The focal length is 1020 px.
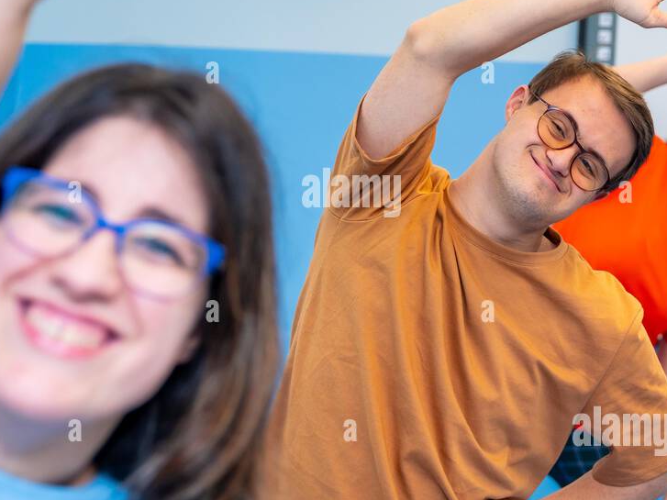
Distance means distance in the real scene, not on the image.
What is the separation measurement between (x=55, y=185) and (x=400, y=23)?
1.97 meters

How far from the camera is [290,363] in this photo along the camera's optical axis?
1446 mm

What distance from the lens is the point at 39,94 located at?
0.88m

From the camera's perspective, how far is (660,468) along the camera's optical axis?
58.9 inches

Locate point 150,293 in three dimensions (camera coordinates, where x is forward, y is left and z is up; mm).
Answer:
(808, 145, -34)

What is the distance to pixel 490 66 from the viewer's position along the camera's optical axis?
262 centimetres

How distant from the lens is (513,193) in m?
1.31

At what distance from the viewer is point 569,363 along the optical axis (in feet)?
4.54

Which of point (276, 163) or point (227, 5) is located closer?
point (276, 163)

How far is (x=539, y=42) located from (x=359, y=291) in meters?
1.45

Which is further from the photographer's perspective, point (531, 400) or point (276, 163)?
point (531, 400)

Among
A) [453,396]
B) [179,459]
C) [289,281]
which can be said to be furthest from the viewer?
[289,281]

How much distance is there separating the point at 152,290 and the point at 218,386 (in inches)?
4.8

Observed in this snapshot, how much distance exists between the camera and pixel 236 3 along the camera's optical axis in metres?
2.73

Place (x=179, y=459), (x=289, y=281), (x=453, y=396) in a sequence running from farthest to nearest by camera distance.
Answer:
(x=289, y=281) > (x=453, y=396) > (x=179, y=459)

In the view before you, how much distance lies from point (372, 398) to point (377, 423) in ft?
0.10

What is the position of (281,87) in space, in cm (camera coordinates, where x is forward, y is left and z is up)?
(270, 14, 43)

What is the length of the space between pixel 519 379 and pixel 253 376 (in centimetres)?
56

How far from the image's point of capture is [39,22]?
279cm

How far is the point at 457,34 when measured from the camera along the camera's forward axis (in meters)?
1.23

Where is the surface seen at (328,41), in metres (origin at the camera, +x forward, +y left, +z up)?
(2.70, 0.01, 0.56)

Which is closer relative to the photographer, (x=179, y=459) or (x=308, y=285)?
(x=179, y=459)

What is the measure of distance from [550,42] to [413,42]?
1431 mm
